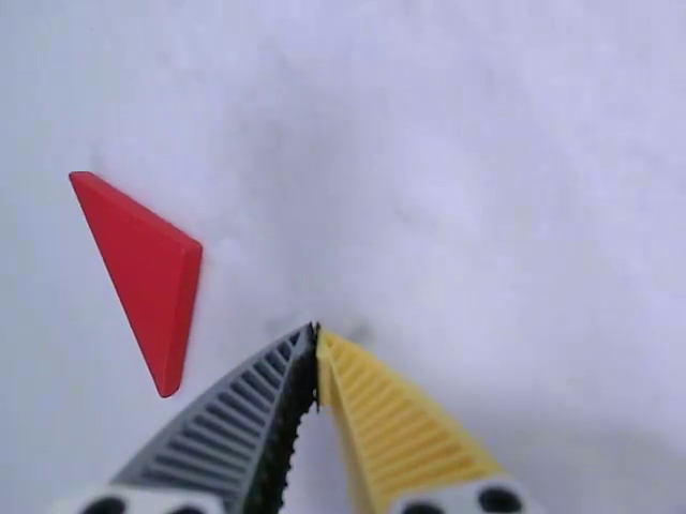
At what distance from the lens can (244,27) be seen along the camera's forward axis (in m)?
0.136

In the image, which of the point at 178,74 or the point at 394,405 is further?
the point at 178,74

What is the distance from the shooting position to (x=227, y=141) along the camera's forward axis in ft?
0.493

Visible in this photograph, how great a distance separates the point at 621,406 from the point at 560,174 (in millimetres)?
54

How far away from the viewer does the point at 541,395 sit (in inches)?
4.60

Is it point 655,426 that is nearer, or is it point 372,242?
point 655,426

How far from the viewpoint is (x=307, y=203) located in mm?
140

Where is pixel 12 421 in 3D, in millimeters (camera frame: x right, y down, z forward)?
(-205, 101, 300)

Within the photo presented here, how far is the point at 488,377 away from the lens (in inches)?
4.86

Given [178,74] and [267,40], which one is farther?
[178,74]

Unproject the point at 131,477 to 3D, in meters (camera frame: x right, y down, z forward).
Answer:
(-0.035, 0.036, 0.081)

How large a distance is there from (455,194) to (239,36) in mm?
77

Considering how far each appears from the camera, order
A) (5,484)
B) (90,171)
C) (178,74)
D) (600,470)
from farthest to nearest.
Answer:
1. (5,484)
2. (90,171)
3. (178,74)
4. (600,470)

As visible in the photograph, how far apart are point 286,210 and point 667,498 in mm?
119

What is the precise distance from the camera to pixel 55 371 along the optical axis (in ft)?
0.827

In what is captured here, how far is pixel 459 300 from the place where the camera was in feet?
0.401

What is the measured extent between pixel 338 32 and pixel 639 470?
126 millimetres

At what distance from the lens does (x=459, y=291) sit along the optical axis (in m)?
0.122

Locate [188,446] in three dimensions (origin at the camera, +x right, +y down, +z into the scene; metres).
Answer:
(-0.028, 0.033, 0.086)

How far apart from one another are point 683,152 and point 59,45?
203mm

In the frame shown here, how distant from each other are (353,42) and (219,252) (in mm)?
82

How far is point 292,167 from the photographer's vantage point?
0.140 m

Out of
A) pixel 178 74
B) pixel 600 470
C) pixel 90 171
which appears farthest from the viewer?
pixel 90 171
